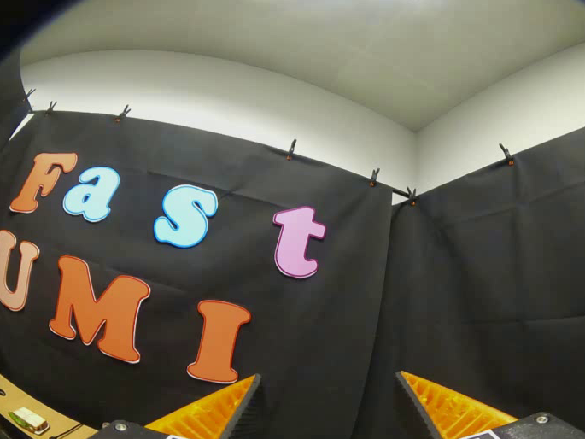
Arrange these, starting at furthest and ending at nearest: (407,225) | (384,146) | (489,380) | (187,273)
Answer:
(384,146) > (407,225) > (187,273) > (489,380)

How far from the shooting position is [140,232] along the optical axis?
74.5 cm

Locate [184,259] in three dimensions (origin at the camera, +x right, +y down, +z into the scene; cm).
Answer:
(-32.0, 12.2, 75.0)

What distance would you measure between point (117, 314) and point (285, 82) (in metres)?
2.14

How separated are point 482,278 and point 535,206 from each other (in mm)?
279

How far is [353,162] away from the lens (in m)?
1.94

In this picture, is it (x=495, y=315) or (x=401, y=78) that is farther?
(x=401, y=78)

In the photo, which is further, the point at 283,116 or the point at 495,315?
the point at 283,116

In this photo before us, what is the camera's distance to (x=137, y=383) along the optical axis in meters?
0.55

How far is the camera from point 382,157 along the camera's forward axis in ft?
6.65

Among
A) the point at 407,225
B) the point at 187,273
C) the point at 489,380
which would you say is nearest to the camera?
the point at 489,380

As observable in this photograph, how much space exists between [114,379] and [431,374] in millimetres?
935

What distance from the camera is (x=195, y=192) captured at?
0.86 m

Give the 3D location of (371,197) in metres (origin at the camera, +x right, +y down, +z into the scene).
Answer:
(0.312, -0.104, 1.055)

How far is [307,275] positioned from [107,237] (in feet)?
2.16

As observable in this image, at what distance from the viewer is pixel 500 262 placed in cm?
55.1

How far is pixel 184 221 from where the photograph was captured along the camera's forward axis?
2.632 feet

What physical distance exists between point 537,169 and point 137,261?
47.99 inches

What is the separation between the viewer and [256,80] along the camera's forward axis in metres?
1.92

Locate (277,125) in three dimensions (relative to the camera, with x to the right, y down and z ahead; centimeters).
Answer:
(-11.9, -76.8, 185.5)

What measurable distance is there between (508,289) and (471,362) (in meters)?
0.23

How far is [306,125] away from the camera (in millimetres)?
1928

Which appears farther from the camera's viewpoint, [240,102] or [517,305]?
[240,102]
